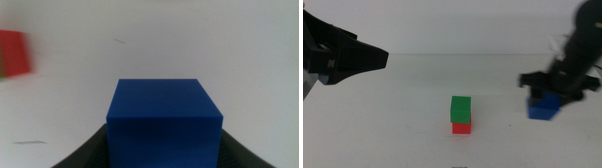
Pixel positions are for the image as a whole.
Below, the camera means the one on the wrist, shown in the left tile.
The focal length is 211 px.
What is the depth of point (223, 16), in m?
0.253
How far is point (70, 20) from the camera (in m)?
0.255
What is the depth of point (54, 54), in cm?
26.0
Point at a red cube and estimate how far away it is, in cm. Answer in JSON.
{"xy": [13, 52], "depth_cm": 24.1}
